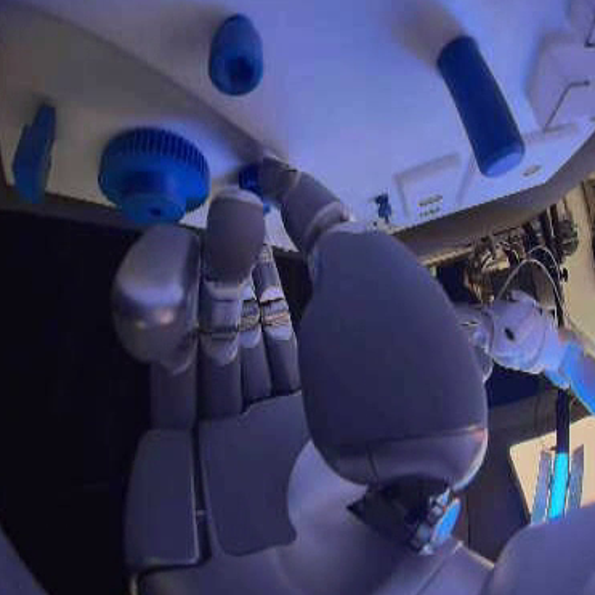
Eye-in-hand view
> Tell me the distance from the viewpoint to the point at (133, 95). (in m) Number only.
0.052
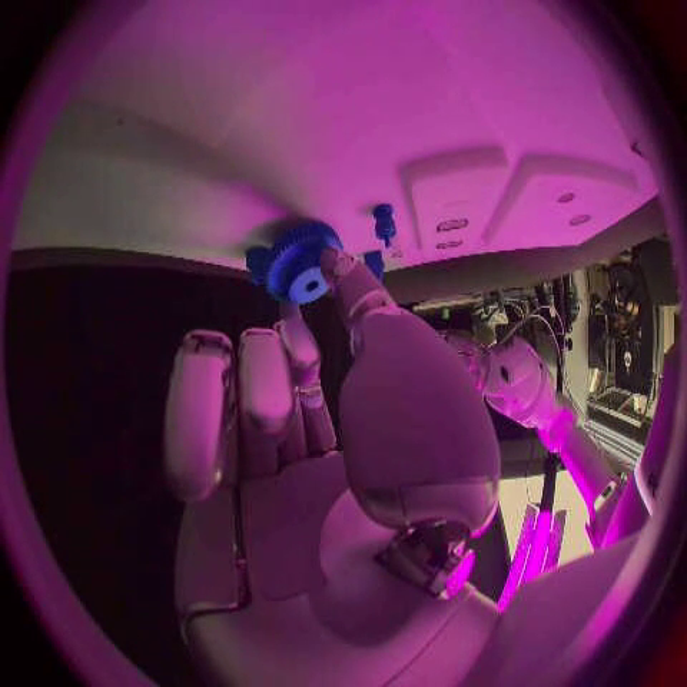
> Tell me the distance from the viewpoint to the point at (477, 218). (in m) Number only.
0.105
